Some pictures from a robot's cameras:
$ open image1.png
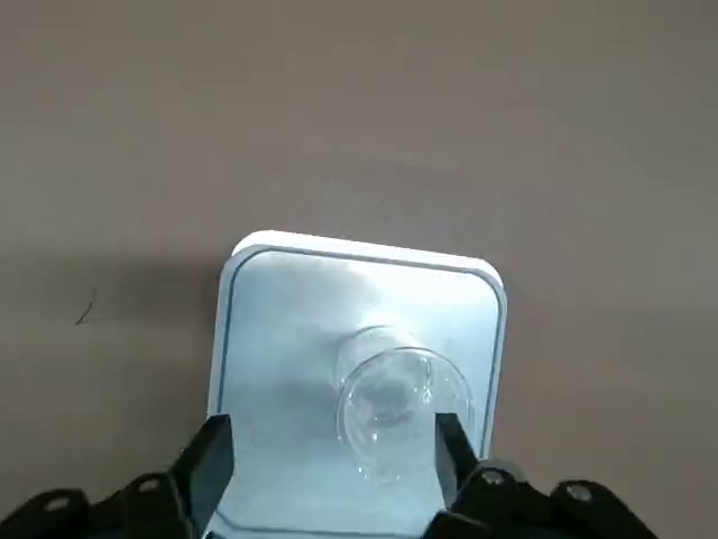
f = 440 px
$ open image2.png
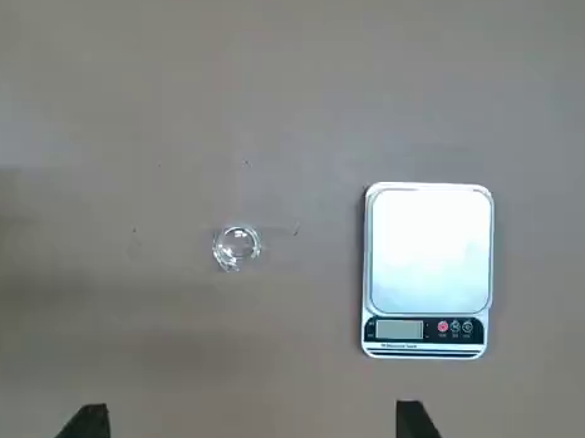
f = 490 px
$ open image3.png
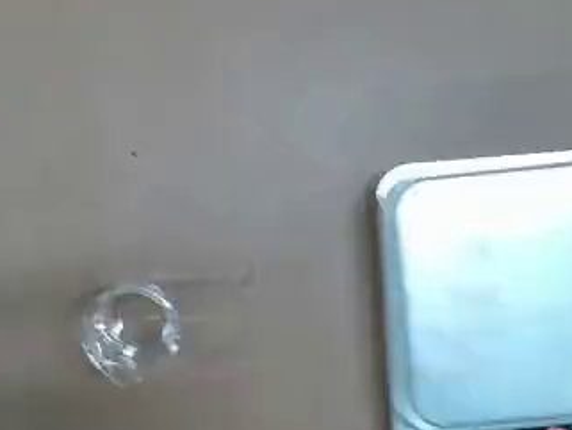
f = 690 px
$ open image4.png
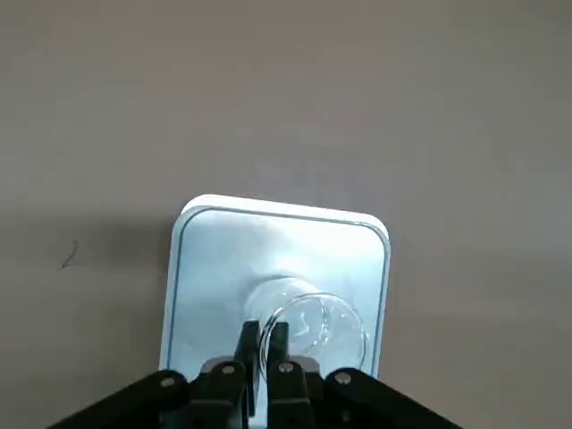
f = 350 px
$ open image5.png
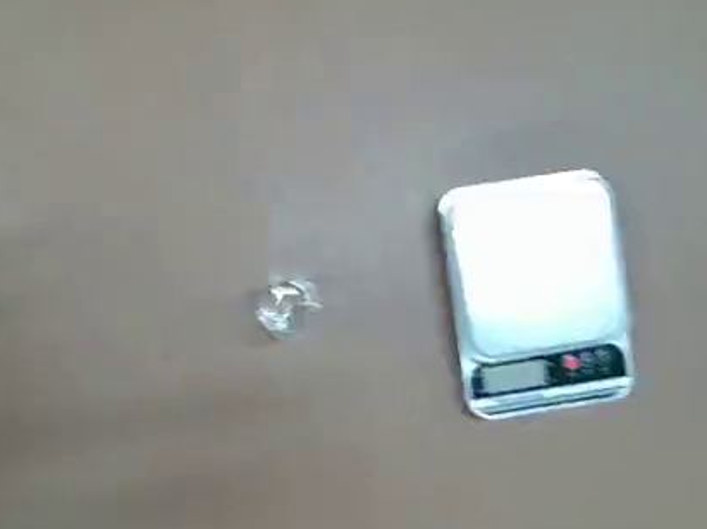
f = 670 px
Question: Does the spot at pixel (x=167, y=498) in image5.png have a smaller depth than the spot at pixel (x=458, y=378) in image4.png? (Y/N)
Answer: N

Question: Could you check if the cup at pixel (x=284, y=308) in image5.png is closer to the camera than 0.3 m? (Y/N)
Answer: N

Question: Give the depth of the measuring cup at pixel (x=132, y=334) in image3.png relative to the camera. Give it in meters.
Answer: 0.40

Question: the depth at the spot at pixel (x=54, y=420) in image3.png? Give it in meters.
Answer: 0.40

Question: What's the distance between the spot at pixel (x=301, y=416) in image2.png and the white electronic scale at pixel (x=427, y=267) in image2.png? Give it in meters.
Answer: 0.23

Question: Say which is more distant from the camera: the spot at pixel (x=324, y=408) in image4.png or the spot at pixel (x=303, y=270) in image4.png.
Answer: spot at pixel (x=303, y=270) in image4.png

